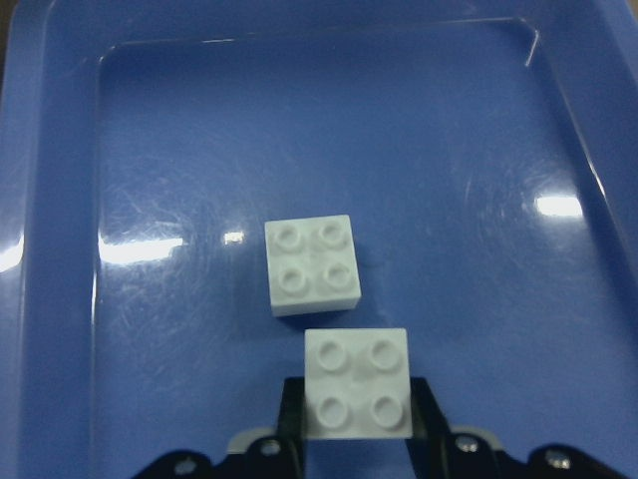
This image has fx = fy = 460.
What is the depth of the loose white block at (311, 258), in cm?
16.8
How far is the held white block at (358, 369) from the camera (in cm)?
13.3
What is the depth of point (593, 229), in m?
0.199
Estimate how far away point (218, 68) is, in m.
0.217
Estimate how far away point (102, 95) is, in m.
0.208
